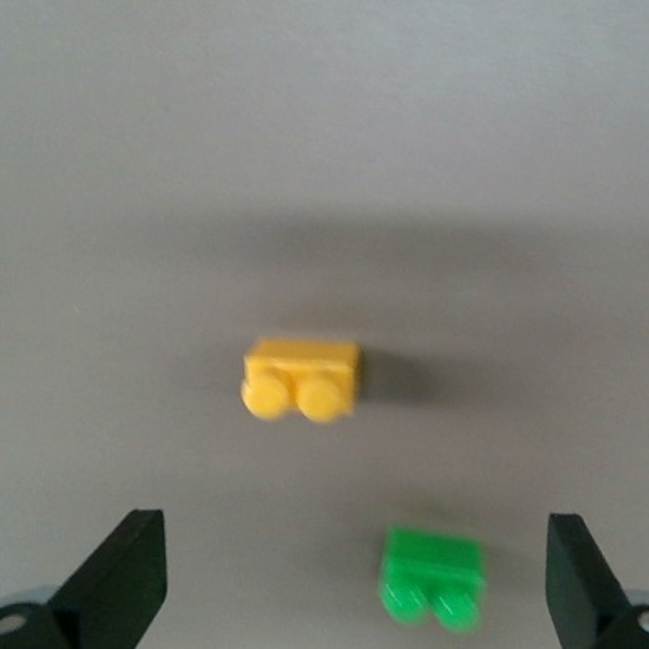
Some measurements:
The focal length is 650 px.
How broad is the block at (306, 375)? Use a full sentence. The real-world width of the block at (306, 375) is close to 0.064 m.
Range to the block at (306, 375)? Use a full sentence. The distance between the lens and the block at (306, 375) is 0.377 m.
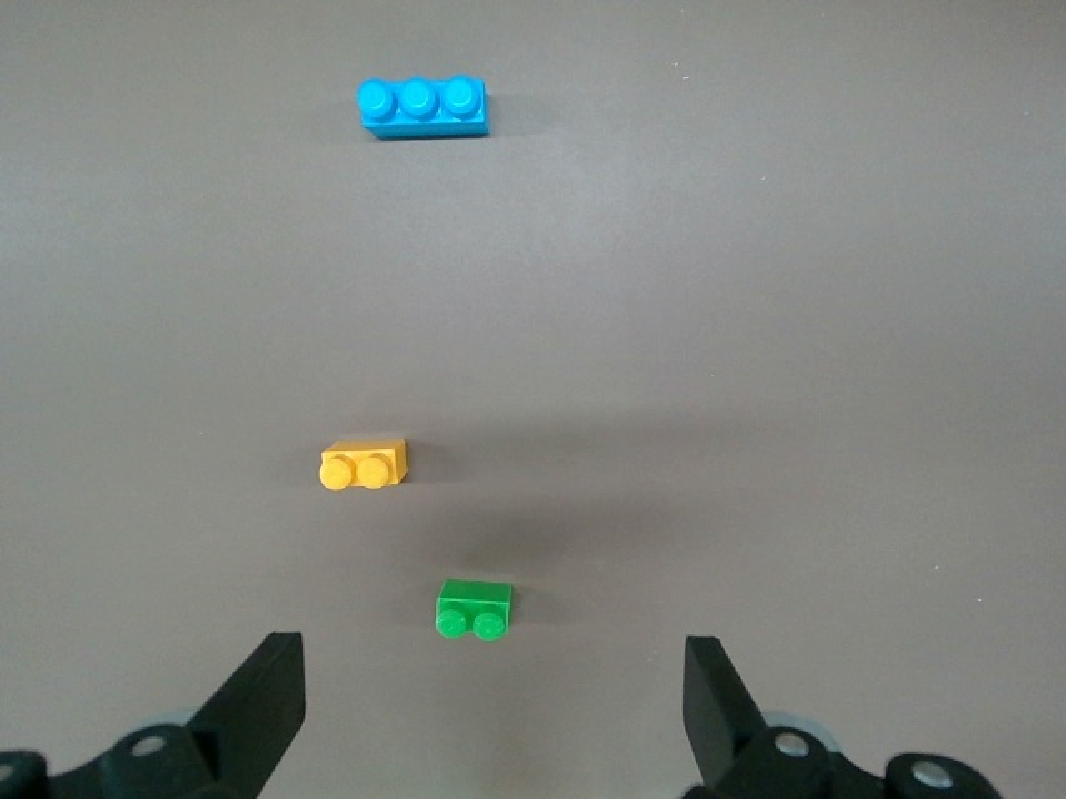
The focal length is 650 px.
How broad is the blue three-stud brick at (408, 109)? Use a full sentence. The real-world width of the blue three-stud brick at (408, 109) is close to 0.044 m.
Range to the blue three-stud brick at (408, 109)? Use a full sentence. The distance between the lens and the blue three-stud brick at (408, 109) is 0.485 m.
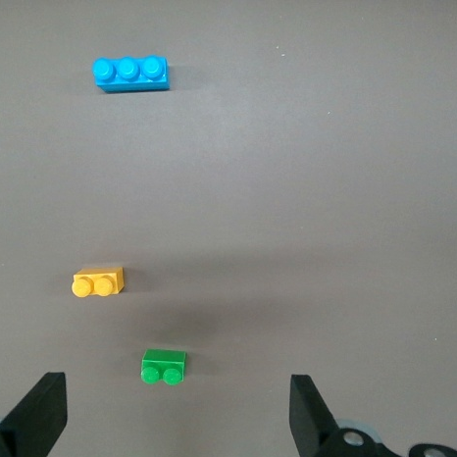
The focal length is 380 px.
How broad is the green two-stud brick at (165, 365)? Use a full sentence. The real-world width of the green two-stud brick at (165, 365) is close to 0.042 m.
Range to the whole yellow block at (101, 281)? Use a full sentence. The distance between the lens and the whole yellow block at (101, 281) is 0.527 m.
